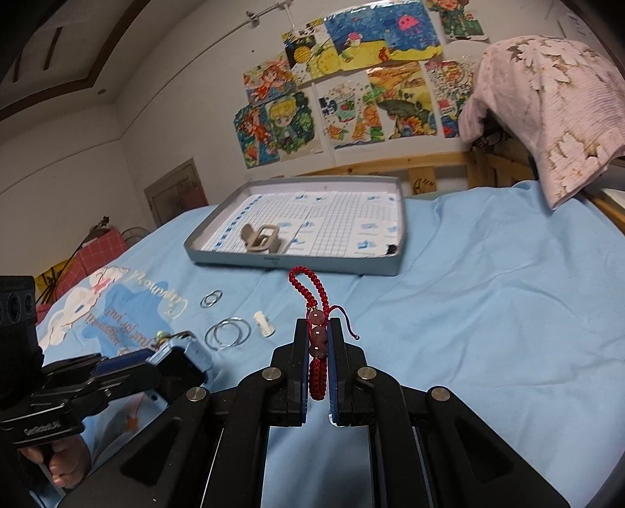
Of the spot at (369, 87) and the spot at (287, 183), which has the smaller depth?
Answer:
the spot at (287, 183)
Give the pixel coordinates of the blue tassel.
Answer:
The camera can't see the blue tassel from here.
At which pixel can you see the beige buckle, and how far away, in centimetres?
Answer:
(261, 236), 36.0 cm
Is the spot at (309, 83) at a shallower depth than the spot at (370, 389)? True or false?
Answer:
false
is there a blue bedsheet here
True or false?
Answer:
true
